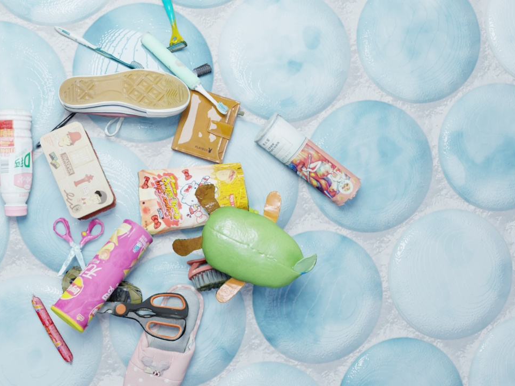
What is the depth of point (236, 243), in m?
0.848
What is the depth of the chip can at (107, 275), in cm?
89.5
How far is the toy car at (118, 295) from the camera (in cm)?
94.5
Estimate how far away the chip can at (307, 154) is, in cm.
96.5
